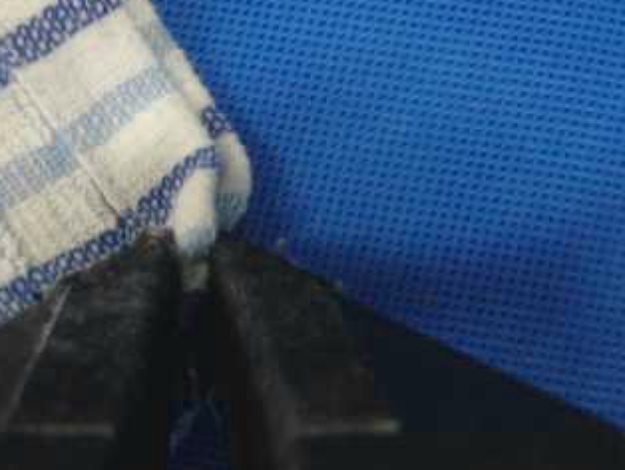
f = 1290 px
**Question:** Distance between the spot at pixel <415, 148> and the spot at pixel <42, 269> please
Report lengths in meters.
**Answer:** Estimated: 0.051 meters.

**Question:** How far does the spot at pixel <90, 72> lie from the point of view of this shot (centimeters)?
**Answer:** 16.9 centimeters or so.

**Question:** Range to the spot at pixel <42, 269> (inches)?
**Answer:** Its depth is about 6.5 inches.

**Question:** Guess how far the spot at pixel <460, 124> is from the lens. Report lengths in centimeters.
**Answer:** Close to 16.8 centimeters.

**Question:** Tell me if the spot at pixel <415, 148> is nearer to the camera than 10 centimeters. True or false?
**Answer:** False

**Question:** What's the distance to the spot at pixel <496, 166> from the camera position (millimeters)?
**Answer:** Its depth is about 168 millimeters.

